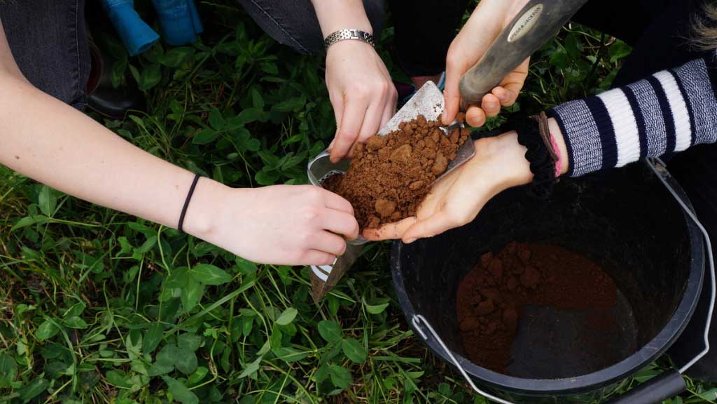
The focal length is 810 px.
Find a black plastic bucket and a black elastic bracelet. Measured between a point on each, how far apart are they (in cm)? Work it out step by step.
Black plastic bucket: pixel (589, 231), depth ≈ 95.4 cm
Black elastic bracelet: pixel (536, 157), depth ≈ 74.3 cm
Difference in the image plane ≈ 13.3 cm
Depth difference = 95.4 − 74.3 = 21.1 cm
Total distance = √(difference in the image plane² + depth difference²) = √(13.3² + 21.1²) = 24.9 cm
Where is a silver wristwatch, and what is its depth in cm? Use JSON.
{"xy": [349, 36], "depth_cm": 80.8}
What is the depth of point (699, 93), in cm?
72.4
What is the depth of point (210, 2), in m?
1.066
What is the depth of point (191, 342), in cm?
87.1
